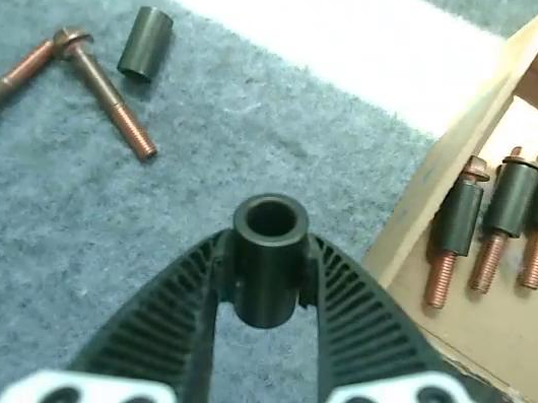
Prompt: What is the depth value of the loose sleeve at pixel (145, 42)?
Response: approx. 22.6 centimeters

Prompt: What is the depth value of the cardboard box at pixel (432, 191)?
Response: approx. 19.0 centimeters

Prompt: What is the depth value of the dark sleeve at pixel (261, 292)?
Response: approx. 12.1 centimeters

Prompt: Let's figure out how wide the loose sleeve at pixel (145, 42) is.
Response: approx. 1.9 centimeters

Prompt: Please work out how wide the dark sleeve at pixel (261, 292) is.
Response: approx. 1.9 centimeters

